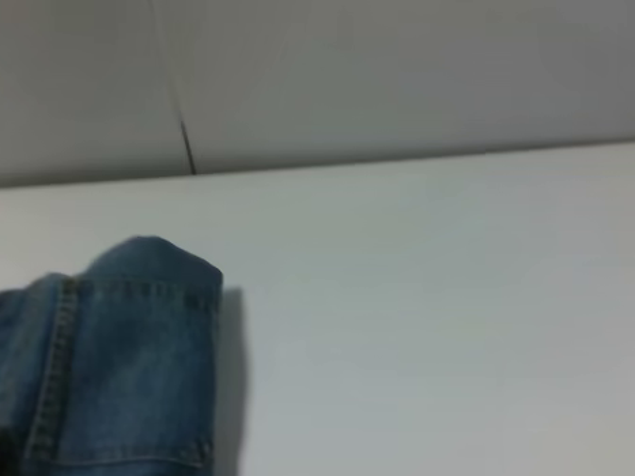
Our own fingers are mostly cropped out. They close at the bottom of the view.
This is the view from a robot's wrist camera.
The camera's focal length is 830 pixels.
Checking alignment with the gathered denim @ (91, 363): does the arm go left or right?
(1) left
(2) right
(1) left
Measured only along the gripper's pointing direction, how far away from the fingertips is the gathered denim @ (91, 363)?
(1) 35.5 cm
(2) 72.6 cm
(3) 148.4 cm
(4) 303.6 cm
(1) 35.5 cm
